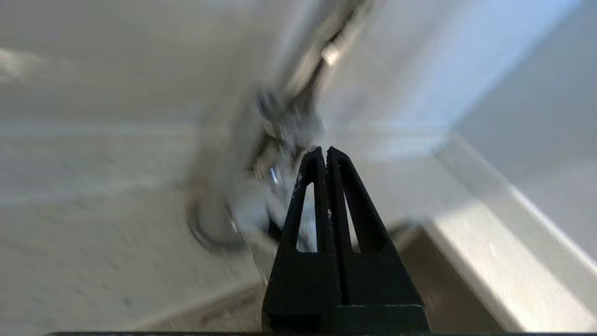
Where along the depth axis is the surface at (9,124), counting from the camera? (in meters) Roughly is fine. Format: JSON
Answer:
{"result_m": 0.19}
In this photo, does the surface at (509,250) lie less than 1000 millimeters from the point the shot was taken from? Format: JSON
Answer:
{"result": true}
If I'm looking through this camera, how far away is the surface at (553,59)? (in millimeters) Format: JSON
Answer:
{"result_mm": 400}
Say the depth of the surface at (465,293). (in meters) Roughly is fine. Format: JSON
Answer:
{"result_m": 0.34}
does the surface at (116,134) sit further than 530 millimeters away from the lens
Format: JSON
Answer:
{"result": false}
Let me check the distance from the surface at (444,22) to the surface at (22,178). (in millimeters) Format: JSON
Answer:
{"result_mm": 403}
